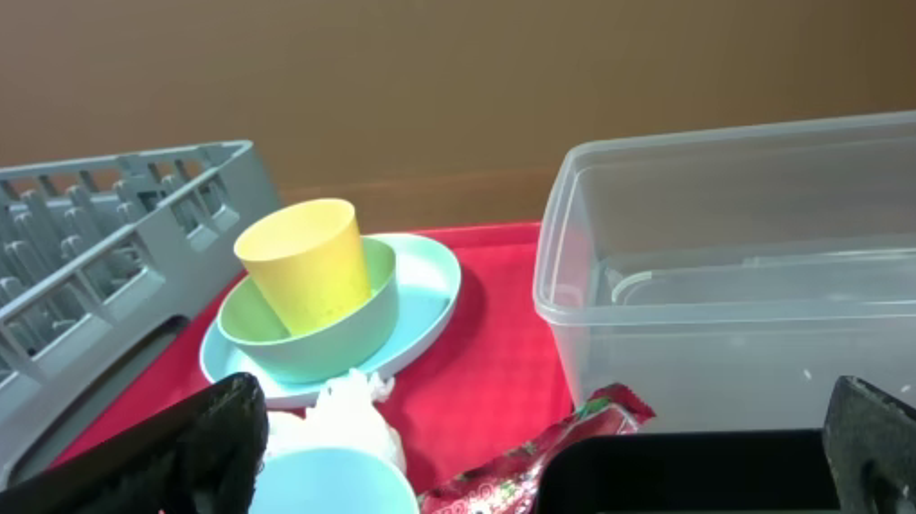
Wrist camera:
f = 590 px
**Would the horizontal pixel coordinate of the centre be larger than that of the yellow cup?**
yes

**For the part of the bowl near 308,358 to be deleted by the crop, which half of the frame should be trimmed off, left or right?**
left

